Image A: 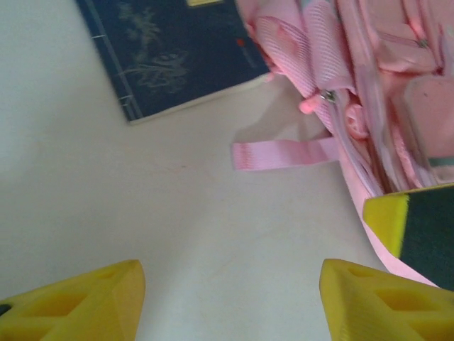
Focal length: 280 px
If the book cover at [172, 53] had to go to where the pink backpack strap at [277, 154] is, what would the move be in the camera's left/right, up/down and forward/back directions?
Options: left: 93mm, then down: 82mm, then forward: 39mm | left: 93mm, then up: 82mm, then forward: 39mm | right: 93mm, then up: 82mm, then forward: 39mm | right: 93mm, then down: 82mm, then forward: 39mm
right: 93mm, then down: 82mm, then forward: 39mm
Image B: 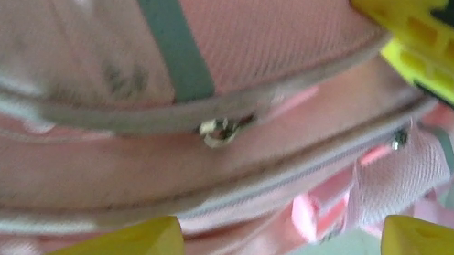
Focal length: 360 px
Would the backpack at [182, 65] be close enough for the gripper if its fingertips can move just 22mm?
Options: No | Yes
No
